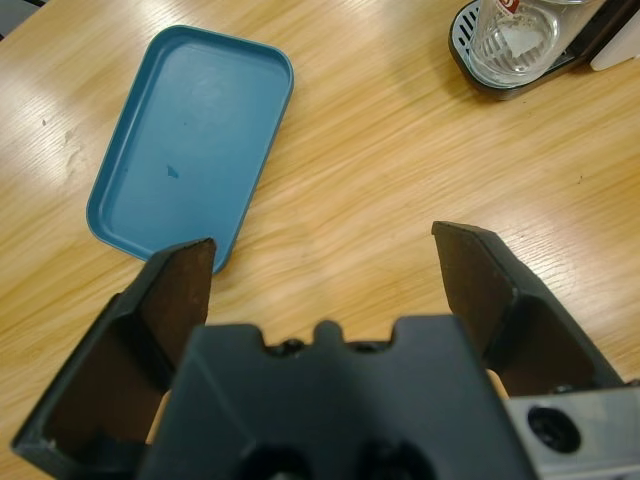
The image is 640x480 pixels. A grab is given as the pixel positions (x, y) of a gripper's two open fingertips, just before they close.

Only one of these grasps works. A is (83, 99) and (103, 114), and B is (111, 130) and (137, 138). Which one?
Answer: B

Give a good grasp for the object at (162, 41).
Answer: [[117, 105], [149, 116]]

